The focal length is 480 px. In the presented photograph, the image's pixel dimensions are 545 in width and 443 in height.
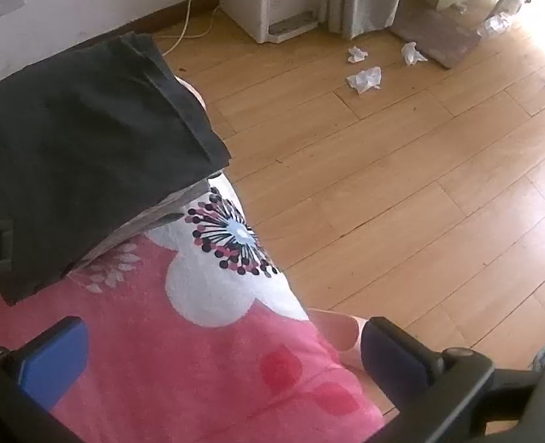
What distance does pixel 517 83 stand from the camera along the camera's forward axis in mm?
1439

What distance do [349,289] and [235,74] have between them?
70.6 centimetres

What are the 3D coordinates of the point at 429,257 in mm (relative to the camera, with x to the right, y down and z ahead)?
(381, 84, 1138)

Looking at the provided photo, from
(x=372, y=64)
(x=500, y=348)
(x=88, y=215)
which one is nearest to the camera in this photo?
(x=88, y=215)

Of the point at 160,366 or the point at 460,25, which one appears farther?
the point at 460,25

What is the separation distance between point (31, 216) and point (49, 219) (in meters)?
0.020

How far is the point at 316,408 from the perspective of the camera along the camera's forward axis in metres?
0.478

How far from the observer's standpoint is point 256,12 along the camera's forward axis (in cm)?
135.7

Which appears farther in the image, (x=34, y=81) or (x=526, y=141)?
(x=526, y=141)

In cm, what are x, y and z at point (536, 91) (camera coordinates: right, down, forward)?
(89.5, -43.3, 143.0)

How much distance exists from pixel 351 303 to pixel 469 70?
0.899m

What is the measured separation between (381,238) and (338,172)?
0.207 meters

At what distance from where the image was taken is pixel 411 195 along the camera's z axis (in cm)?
121.4

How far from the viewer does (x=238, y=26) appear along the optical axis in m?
1.481

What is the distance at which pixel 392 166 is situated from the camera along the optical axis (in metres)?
1.254

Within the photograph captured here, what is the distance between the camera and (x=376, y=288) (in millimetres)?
1096

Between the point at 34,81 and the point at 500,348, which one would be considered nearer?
the point at 34,81

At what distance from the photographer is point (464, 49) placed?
1470mm

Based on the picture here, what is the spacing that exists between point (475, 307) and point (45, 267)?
3.180 feet

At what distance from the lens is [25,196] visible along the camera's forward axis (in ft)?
1.463

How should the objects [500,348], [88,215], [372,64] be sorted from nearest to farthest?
1. [88,215]
2. [500,348]
3. [372,64]

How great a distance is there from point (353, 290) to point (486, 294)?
1.111 ft

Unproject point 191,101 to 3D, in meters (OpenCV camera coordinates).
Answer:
(-0.080, -0.121, 0.478)
